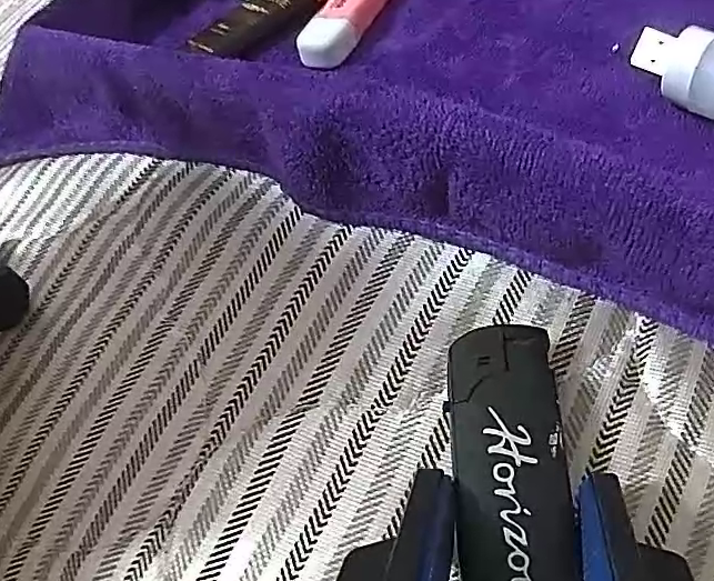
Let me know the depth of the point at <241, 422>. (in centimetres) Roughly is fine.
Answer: 15
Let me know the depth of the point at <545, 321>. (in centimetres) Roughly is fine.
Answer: 15
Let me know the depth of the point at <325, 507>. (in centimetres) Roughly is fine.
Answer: 13
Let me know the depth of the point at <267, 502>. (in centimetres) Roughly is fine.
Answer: 14
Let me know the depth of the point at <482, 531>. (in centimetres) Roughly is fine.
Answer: 11
